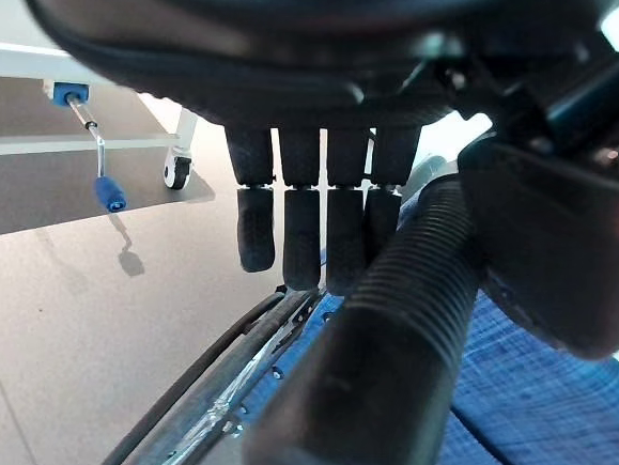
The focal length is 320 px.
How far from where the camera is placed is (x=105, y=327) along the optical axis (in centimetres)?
55.2

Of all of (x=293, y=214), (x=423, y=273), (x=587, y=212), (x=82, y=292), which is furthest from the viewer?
(x=82, y=292)

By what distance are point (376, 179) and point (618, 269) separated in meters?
0.081

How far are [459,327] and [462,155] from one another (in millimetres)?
34

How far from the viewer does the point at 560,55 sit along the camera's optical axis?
48 millimetres

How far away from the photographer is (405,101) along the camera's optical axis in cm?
6.6

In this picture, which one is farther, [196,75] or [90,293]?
[90,293]

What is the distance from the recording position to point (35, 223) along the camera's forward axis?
608 mm

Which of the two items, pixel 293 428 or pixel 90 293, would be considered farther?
pixel 90 293

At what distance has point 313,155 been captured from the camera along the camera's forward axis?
0.126 meters

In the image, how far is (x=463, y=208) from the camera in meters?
0.078

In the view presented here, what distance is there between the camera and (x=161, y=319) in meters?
0.598

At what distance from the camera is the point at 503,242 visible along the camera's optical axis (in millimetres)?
60

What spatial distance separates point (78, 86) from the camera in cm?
44.6

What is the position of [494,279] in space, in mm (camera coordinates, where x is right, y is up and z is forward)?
(38, -10, 65)

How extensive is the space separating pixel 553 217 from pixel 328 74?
0.145 ft

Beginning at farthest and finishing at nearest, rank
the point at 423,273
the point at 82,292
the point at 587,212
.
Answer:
the point at 82,292, the point at 423,273, the point at 587,212

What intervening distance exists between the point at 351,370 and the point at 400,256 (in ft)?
0.096

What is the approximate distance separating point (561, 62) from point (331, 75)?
1.41 inches

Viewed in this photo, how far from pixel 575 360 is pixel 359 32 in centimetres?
14.9

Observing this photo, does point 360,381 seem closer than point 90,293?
Yes

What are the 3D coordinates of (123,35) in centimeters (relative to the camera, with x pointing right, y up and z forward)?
(-3.0, 3.2, 5.6)

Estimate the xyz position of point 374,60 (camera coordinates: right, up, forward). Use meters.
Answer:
(0.011, 0.029, 0.054)
